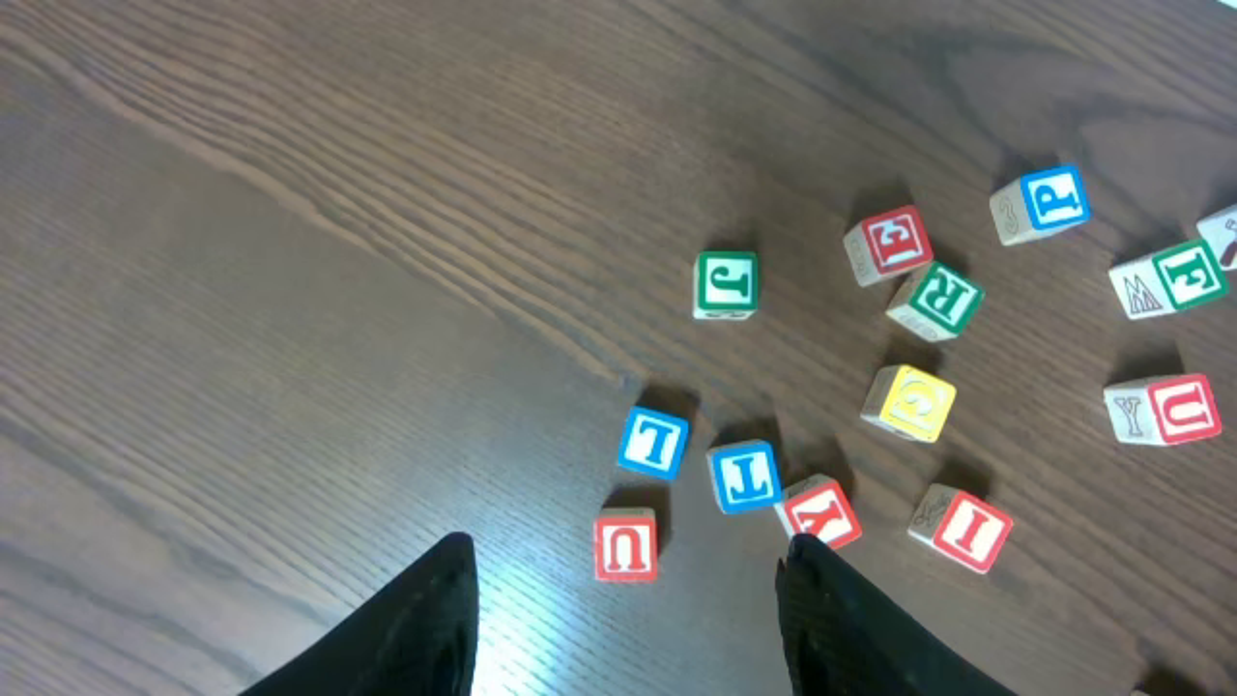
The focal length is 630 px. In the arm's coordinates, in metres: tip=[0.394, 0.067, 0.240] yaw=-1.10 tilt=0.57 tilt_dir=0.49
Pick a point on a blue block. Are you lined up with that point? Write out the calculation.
Blue block: at (654, 435)
Where the gripper would land: (626, 468)
Error right in the image ≈ 0.014 m
Error up in the image ≈ 0.016 m
Image right, in the arm's axes = (cos(yaw), sin(yaw)) = (cos(-1.10), sin(-1.10)) = (0.454, -0.891)
Image up, in the arm's axes = (-sin(yaw), cos(yaw)) = (0.891, 0.454)
Move = error right · image right + error up · image up = 0.014 · (0.454, -0.891) + 0.016 · (0.891, 0.454) = (0.021, -0.005) m
Goal = tip + move = (0.394, 0.067) + (0.021, -0.005) = (0.415, 0.062) m
Length of the move = √(0.021² + (-0.005)²) = 0.022 m
Lined up (within 0.02 m)? 0.022 ≥ 0.02, so no
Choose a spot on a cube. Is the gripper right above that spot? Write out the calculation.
Cube: at (909, 405)
Where the gripper would land: (626, 468)
Error right in the image ≈ 0.139 m
Error up in the image ≈ 0.031 m
Image right, in the arm's axes = (cos(yaw), sin(yaw)) = (cos(-1.10), sin(-1.10)) = (0.454, -0.891)
Image up, in the arm's axes = (-sin(yaw), cos(yaw)) = (0.891, 0.454)
Move = error right · image right + error up · image up = 0.139 · (0.454, -0.891) + 0.031 · (0.891, 0.454) = (0.091, -0.110) m
Goal = tip + move = (0.394, 0.067) + (0.091, -0.110) = (0.485, -0.043) m
Length of the move = √(0.091² + (-0.110)²) = 0.143 m
Lined up (within 0.02 m)? 0.143 ≥ 0.02, so no
